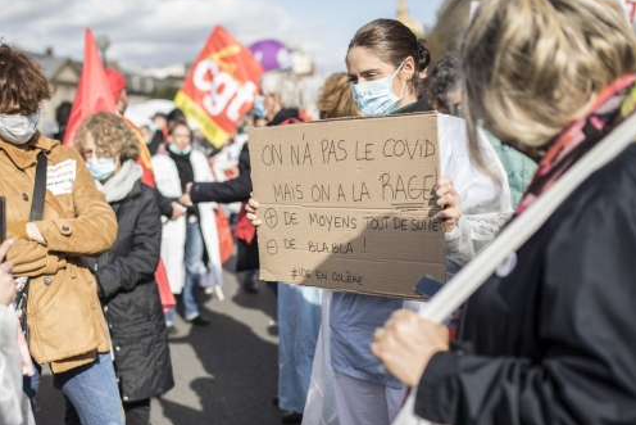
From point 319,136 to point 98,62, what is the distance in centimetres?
311

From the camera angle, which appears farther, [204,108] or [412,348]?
[204,108]

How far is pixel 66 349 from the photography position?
8.09 feet

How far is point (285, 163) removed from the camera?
242 centimetres

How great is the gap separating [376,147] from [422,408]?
1126 millimetres

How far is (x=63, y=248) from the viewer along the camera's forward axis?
8.08 ft

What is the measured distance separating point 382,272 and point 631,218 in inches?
46.5

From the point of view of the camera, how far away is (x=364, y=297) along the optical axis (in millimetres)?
2417

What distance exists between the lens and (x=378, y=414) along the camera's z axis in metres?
2.46

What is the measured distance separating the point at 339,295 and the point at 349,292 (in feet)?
0.69

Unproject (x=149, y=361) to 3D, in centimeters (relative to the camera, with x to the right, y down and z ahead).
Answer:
(-85, 75, 318)

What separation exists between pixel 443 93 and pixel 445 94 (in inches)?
2.9

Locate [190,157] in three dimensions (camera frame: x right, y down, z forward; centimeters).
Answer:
(-149, -64, 739)

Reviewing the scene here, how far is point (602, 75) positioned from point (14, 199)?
2.15 meters

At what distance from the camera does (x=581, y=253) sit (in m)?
1.10

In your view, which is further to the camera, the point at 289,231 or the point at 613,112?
the point at 289,231

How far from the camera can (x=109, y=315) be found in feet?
10.2

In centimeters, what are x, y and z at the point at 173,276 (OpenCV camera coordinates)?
(-150, 67, 654)

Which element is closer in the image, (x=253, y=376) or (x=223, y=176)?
(x=253, y=376)

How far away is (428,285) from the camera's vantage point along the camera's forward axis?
1.40m

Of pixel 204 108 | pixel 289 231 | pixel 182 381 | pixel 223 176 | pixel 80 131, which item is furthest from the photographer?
pixel 223 176

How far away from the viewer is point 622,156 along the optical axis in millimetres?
1167

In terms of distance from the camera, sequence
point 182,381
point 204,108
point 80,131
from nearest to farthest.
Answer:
1. point 80,131
2. point 182,381
3. point 204,108
